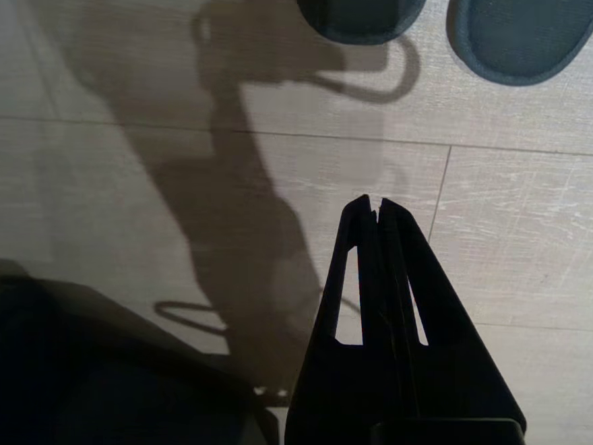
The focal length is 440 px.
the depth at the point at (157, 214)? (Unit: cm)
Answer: The point at (157, 214) has a depth from the camera of 36.7 centimetres.
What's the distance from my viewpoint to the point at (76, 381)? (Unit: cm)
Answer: The distance between the lens and the point at (76, 381) is 46.4 centimetres.
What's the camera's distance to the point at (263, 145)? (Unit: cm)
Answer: The point at (263, 145) appears at a camera distance of 31.4 centimetres.
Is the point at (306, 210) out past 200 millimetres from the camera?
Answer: yes
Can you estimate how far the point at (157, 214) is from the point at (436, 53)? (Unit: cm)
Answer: The straight-line distance between the point at (436, 53) and the point at (157, 214) is 24.5 centimetres.
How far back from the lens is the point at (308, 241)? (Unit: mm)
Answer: From where the picture was taken, the point at (308, 241) is about 366 millimetres away.
